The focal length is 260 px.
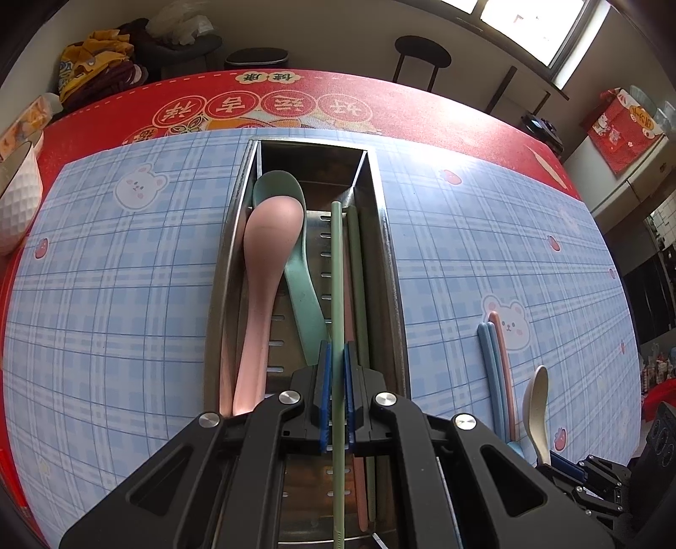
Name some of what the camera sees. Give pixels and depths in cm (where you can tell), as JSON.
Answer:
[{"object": "steel tray", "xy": [390, 270], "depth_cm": 14.0}, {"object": "green spoon", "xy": [278, 186], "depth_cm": 17.6}, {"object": "white bowl", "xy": [16, 207]}, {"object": "cream spoon", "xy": [537, 392], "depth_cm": 13.9}, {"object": "pink spoon", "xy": [270, 240], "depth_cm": 14.9}, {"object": "green chopstick", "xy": [336, 275], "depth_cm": 14.2}]

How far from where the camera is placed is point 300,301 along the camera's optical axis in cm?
14.4

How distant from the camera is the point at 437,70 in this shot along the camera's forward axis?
2.561 feet

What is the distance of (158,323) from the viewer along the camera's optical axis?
139 mm

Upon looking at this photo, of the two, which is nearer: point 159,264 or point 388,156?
point 159,264

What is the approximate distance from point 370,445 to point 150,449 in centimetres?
14.1

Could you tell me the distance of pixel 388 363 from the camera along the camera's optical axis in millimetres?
127

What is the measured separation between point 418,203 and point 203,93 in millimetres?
326

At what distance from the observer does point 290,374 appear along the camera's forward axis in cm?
14.5

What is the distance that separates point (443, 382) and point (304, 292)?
0.113 m

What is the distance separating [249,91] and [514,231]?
38.0 centimetres

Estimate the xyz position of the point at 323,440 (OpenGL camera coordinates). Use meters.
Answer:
(-0.004, -0.047, -0.067)

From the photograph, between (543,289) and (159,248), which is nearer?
(159,248)

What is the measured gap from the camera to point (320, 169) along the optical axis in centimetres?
19.5

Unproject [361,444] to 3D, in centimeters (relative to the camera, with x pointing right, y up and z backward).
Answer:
(0.7, -4.9, -6.6)

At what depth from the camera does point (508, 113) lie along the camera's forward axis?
3.352 feet

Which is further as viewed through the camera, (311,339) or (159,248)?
(159,248)

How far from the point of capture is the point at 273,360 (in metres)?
0.146
